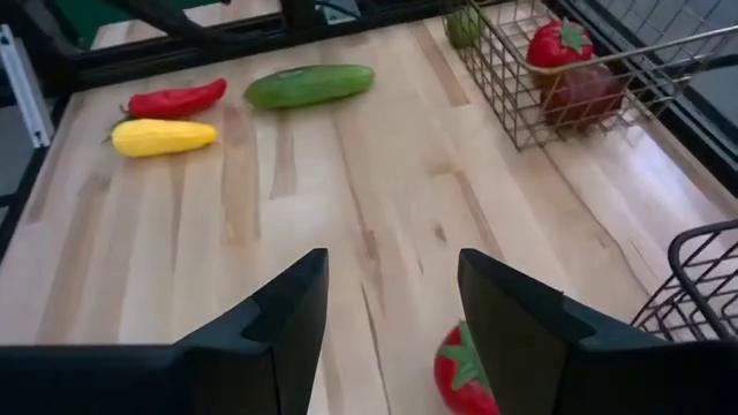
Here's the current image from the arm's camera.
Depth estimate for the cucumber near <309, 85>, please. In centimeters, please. 45.8
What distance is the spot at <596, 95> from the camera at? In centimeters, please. 36.6
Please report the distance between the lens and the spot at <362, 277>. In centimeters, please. 34.1
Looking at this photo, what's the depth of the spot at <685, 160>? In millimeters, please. 377
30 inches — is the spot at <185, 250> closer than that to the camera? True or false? true
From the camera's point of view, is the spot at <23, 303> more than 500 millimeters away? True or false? false
